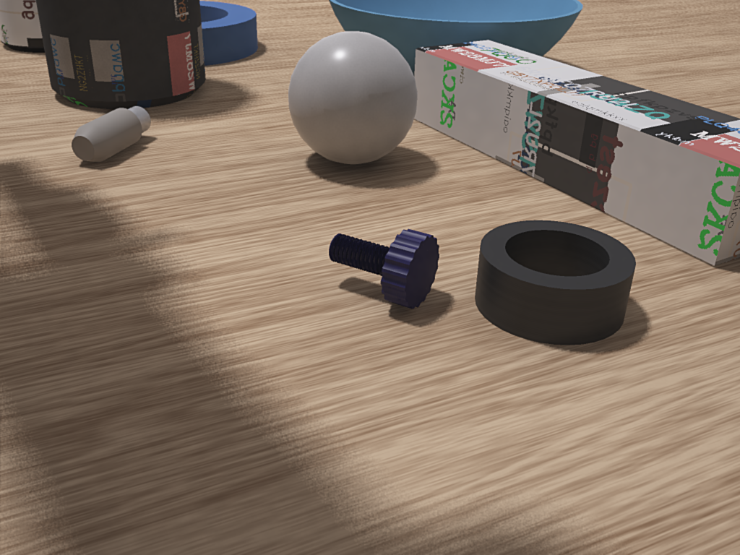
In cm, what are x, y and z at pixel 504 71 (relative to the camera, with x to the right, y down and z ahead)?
(6.3, -9.7, 36.2)

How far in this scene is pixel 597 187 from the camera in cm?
31.4

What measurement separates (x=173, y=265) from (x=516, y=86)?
174 millimetres

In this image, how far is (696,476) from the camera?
0.592 feet

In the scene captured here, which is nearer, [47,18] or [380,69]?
[380,69]

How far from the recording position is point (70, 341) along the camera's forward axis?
0.223 m

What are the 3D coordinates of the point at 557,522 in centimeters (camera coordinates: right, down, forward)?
(4.1, 5.3, 16.7)

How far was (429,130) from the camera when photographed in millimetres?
404

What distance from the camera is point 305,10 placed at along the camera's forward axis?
703 millimetres

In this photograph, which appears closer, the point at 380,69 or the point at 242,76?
the point at 380,69

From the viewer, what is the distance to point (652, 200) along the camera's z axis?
0.956ft

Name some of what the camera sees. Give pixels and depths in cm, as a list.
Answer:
- ball (353,97): 31.9 cm

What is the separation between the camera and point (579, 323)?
0.225 meters

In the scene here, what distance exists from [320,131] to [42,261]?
0.126 m

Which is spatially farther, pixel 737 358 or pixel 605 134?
pixel 605 134

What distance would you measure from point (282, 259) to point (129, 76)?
0.197 metres

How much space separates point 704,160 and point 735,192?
0.052 feet

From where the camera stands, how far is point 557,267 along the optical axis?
25.9cm
